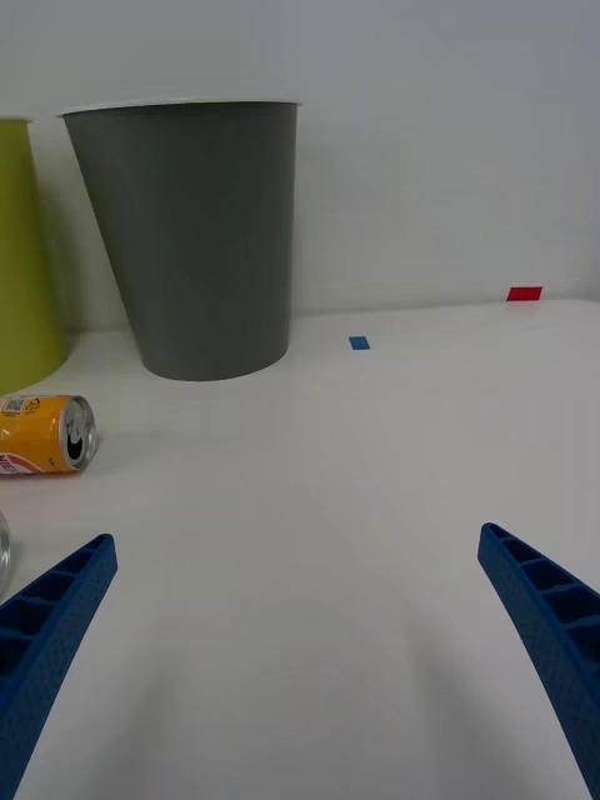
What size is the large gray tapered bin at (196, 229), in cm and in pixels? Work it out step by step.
Physical span: about 22.8 cm
Opposite edges: (179, 104), (184, 379)
Span in pixels = sqrt((184 - 179)^2 + (379 - 104)^2) = 275 px
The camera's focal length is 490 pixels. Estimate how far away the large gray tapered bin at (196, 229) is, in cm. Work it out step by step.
Depth = focal length * physical span / span in pixels = 490 * 22.8 / 275 = 40.6 cm
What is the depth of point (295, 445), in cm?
36.5
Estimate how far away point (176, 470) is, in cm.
34.2
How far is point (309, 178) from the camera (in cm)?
54.8
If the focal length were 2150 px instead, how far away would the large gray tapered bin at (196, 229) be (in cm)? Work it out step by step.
Depth = focal length * physical span / span in pixels = 2150 * 22.8 / 275 = 178.3 cm
